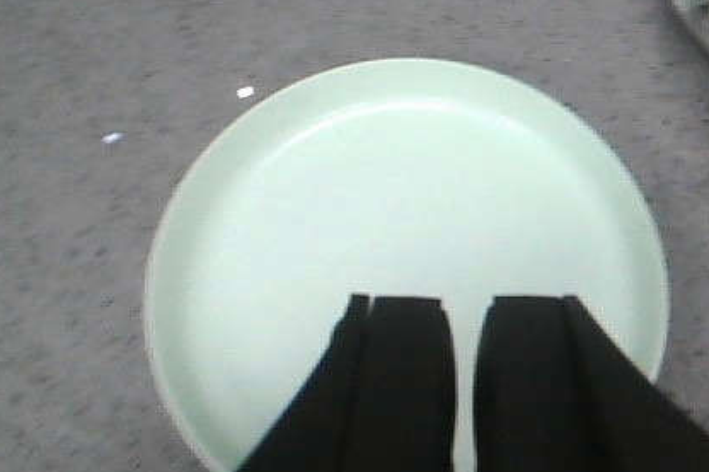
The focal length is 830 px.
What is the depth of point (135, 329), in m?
0.310
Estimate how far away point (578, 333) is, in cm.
10.0
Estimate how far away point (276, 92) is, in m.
0.332
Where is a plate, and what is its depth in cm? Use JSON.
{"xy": [391, 176], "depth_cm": 33.3}
